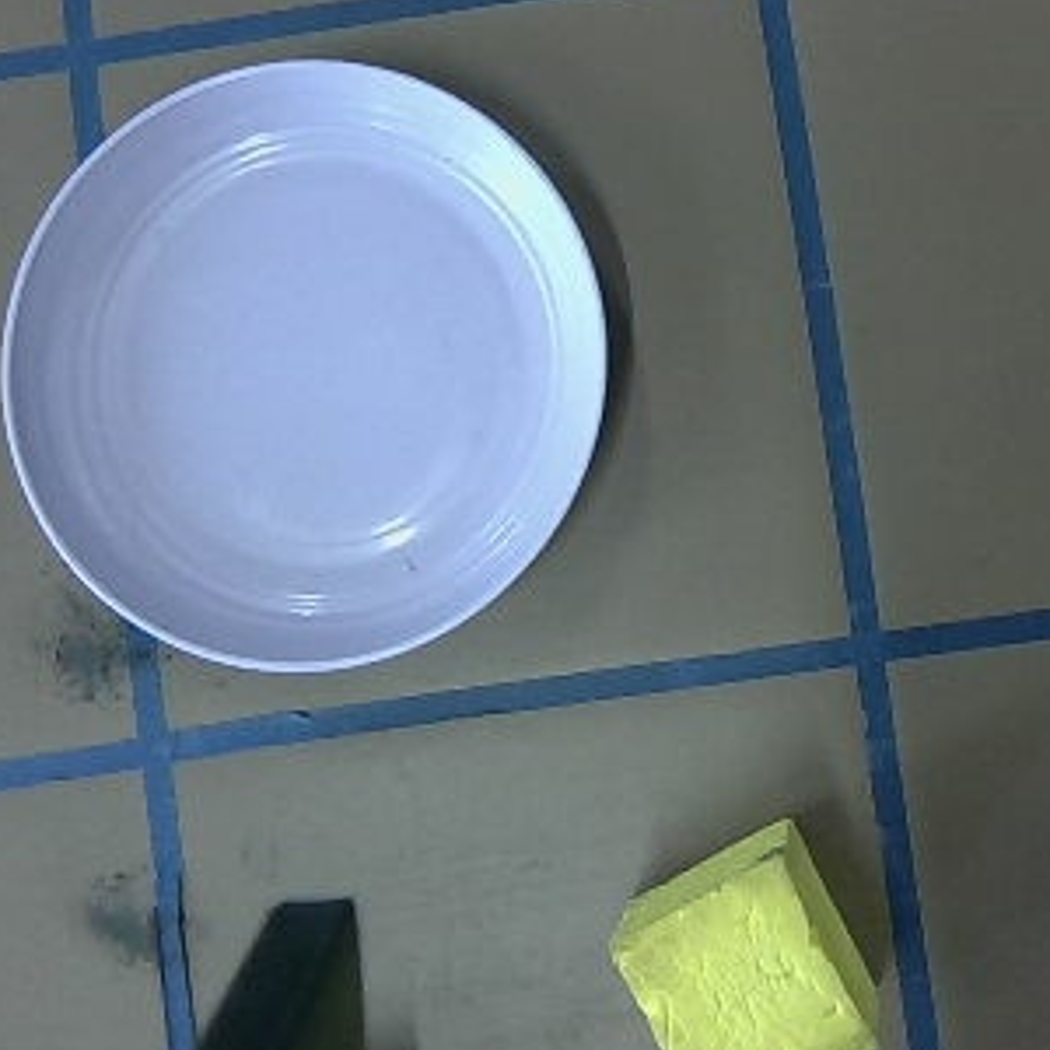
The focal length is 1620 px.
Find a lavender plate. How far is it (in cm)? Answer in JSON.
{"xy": [302, 362], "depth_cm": 54.7}
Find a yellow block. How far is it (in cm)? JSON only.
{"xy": [750, 974], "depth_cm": 46.9}
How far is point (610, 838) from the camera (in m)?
0.532
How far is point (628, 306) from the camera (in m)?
0.548
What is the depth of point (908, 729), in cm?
53.2
